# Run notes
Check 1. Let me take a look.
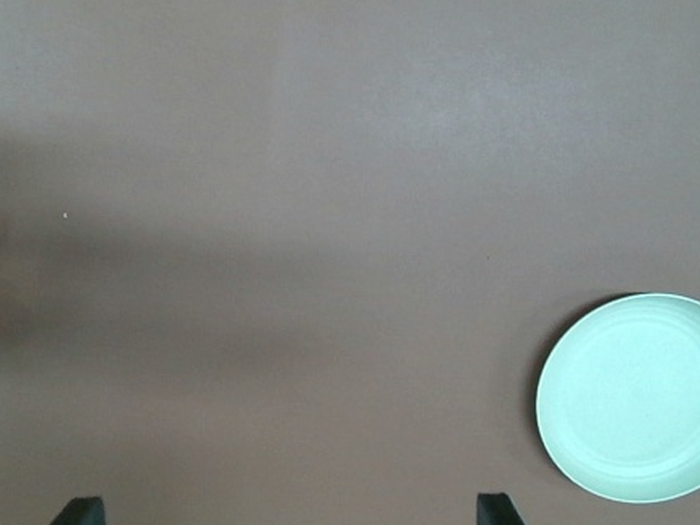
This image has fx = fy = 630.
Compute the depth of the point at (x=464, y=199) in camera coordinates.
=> 0.632 m
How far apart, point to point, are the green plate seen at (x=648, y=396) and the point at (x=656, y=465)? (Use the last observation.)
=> 0.078 m
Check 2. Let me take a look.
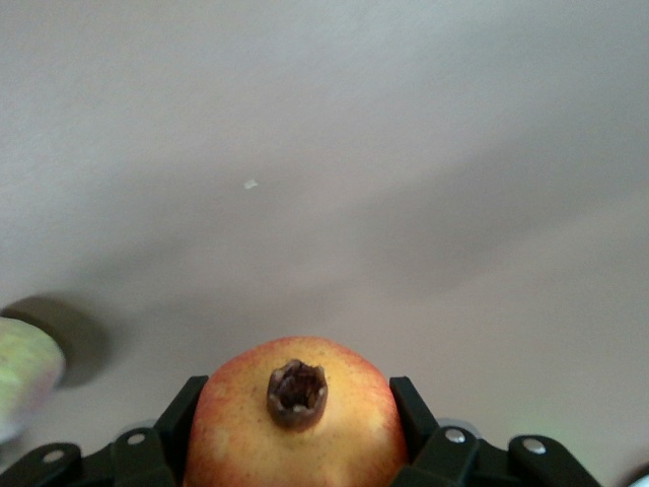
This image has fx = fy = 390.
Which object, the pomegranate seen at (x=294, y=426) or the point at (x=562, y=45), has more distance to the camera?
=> The point at (x=562, y=45)
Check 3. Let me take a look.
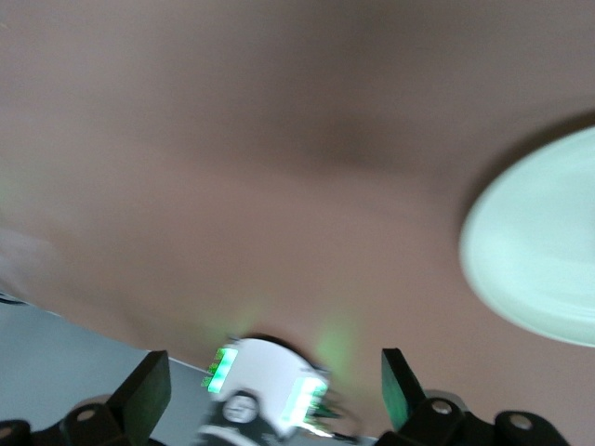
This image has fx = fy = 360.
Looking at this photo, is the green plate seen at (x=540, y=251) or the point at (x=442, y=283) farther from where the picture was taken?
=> The point at (x=442, y=283)
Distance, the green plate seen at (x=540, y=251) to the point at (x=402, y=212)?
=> 0.121 m
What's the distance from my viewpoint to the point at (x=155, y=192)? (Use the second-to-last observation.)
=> 0.259 m
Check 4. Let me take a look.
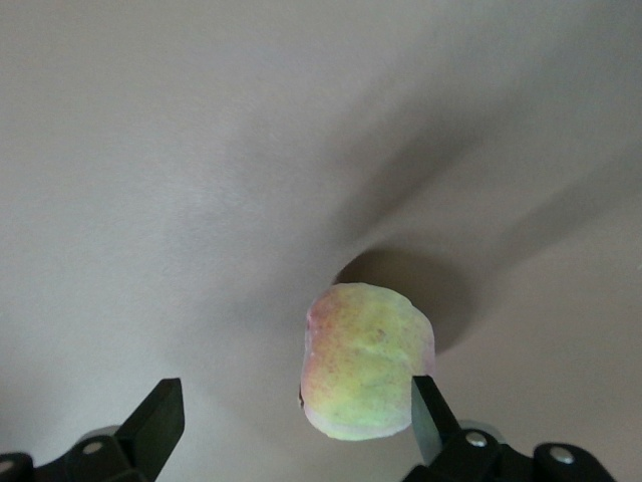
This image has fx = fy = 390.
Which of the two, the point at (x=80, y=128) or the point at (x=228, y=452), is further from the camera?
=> The point at (x=228, y=452)
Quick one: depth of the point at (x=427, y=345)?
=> 0.182 m
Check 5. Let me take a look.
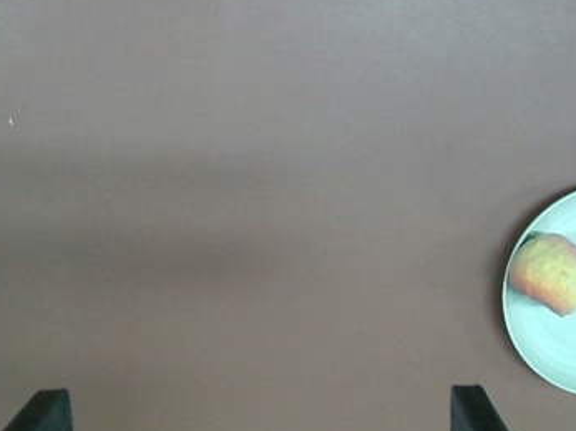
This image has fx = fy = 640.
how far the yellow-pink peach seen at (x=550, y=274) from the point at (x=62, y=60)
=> 0.506 m
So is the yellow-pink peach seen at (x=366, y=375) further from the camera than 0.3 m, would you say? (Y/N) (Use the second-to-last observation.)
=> N
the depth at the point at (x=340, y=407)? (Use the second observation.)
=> 0.114 m
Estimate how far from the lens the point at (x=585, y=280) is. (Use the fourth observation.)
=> 0.192 m
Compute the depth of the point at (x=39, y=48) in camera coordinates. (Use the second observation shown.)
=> 0.224 m
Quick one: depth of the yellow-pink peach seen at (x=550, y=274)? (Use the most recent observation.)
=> 0.582 m
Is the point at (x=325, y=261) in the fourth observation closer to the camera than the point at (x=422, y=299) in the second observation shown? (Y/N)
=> Y
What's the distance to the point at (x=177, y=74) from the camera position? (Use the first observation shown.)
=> 0.621 m
